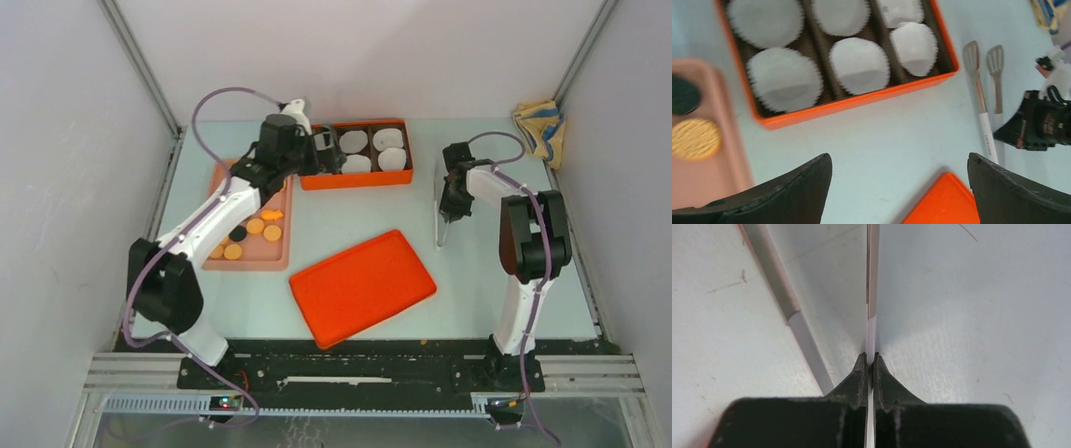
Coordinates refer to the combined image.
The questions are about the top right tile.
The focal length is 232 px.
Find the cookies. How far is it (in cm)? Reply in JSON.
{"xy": [694, 139], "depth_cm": 26.0}
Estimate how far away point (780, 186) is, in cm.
9.0
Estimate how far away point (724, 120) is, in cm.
26.9
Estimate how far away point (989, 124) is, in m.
0.465
